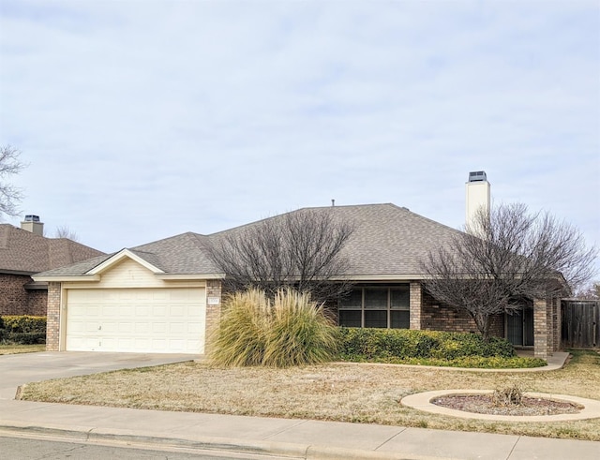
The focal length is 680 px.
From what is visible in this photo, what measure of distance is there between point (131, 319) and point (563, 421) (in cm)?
1621

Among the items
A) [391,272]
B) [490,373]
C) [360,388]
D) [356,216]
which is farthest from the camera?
[356,216]

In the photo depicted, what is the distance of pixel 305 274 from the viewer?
20312mm

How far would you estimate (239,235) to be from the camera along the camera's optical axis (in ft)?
81.6

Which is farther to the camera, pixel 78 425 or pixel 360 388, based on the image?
pixel 360 388

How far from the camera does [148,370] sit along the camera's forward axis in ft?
54.5

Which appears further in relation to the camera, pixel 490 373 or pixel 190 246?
pixel 190 246

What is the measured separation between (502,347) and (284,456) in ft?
36.9

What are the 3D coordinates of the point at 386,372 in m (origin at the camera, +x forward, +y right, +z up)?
(16.14, 2.06, -3.38)

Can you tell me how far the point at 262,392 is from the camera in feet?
42.1

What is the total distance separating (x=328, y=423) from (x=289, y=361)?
739 centimetres

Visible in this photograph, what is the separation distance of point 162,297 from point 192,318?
1.36 m

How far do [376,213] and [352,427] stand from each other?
56.4 ft

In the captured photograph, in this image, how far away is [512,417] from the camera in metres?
10.1

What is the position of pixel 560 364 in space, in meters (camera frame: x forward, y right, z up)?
(18.39, 7.02, -3.65)

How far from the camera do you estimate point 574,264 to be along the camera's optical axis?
19078 millimetres

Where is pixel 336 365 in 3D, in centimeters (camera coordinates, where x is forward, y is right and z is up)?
(1730, 92, -345)

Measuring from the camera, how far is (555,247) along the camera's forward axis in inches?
701

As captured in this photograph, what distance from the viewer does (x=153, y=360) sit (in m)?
19.7

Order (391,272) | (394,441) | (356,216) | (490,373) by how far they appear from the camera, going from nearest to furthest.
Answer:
(394,441) → (490,373) → (391,272) → (356,216)

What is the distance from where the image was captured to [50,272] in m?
24.1

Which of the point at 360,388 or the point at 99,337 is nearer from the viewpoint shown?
the point at 360,388

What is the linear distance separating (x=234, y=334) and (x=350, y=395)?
19.9 feet
